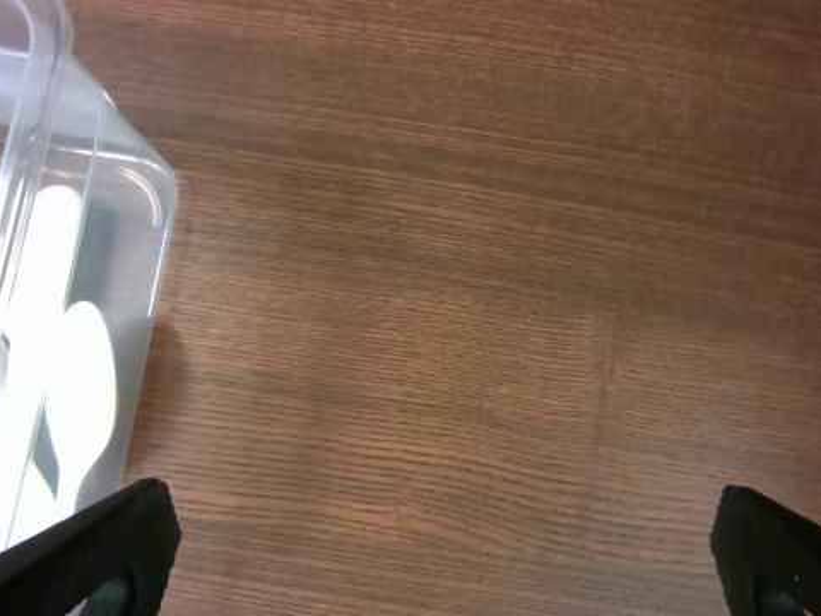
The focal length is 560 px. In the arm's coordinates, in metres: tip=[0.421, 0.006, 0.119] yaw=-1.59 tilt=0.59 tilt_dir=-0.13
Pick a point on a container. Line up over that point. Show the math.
Container: at (16, 129)
Spot straight below the gripper: (419, 444)
Offset right in the image ~ -0.102 m
Offset up in the image ~ 0.081 m
Image right, in the arm's axes = (cos(yaw), sin(yaw)) = (cos(-1.59), sin(-1.59)) = (-0.019, -1.000)
Image up, in the arm's axes = (-sin(yaw), cos(yaw)) = (1.000, -0.019)
Move = offset right * image right + offset up * image up = -0.102 * (-0.019, -1.000) + 0.081 * (1.000, -0.019) = (0.083, 0.100) m
Goal = tip + move = (0.421, 0.006) + (0.083, 0.100) = (0.504, 0.106) m
Length of the move = sqrt(0.083**2 + 0.100**2) = 0.130 m
Lined up to begin with (within 0.02 m)? 0.130 >= 0.02, so no
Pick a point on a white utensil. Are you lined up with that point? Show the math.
White utensil: at (81, 399)
Spot straight below the gripper: (419, 444)
Offset right in the image ~ -0.123 m
Offset up in the image ~ 0.017 m
Image right, in the arm's axes = (cos(yaw), sin(yaw)) = (cos(-1.59), sin(-1.59)) = (-0.019, -1.000)
Image up, in the arm's axes = (-sin(yaw), cos(yaw)) = (1.000, -0.019)
Move = offset right * image right + offset up * image up = -0.123 * (-0.019, -1.000) + 0.017 * (1.000, -0.019) = (0.019, 0.123) m
Goal = tip + move = (0.421, 0.006) + (0.019, 0.123) = (0.440, 0.129) m
Length of the move = sqrt(0.019**2 + 0.123**2) = 0.124 m
Lined up (within 0.02 m)? 0.124 >= 0.02, so no
